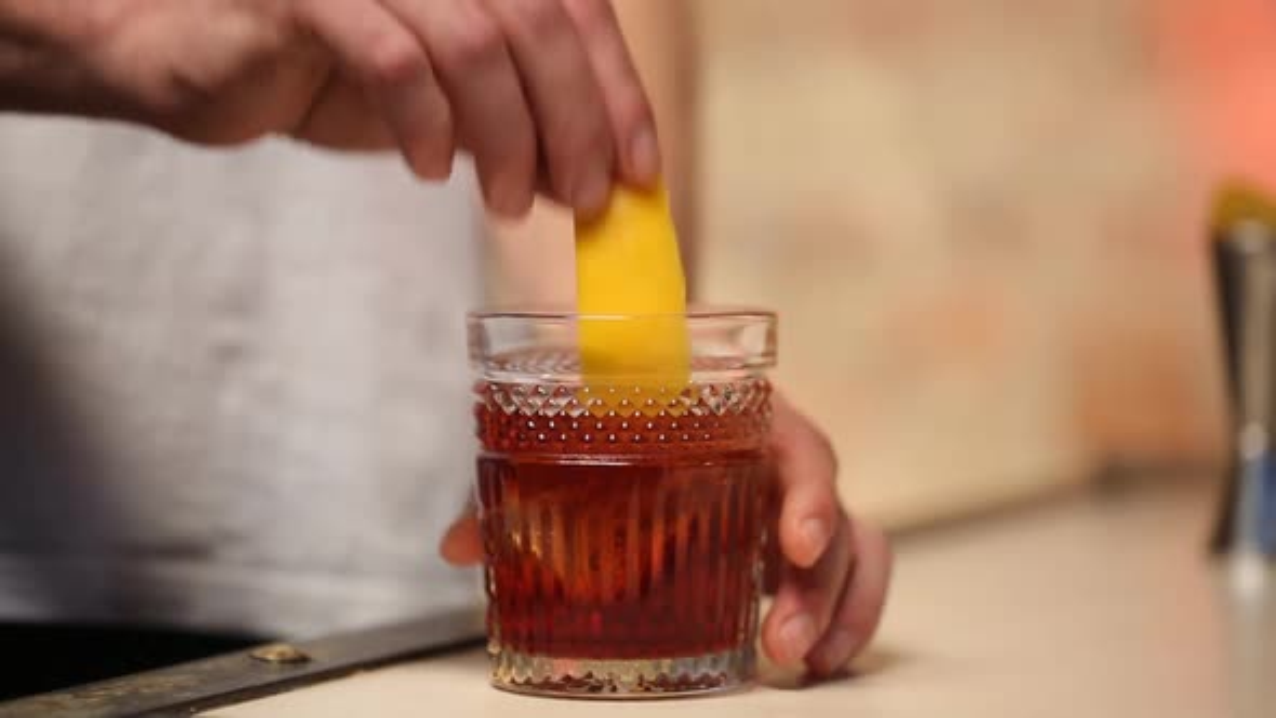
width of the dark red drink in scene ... 7.5 centimeters
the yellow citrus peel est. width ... 2.9 centimeters
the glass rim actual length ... 8.5 centimeters
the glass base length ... 7.2 centimeters
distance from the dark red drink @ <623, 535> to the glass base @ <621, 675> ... 4.0 centimeters
